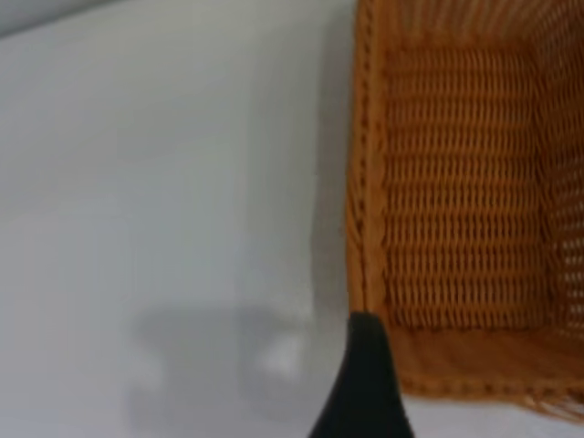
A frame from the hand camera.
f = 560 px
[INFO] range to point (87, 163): 16 in.
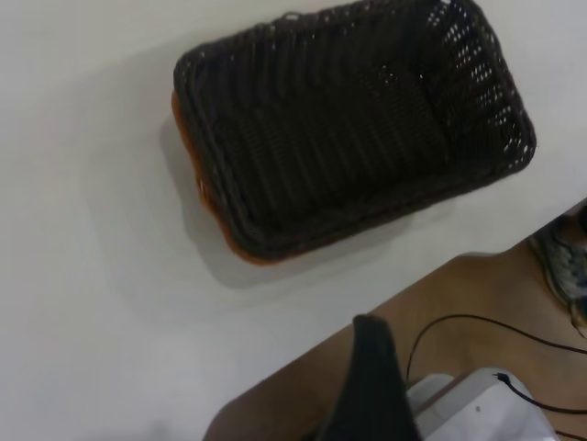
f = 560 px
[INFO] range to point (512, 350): 51 in.
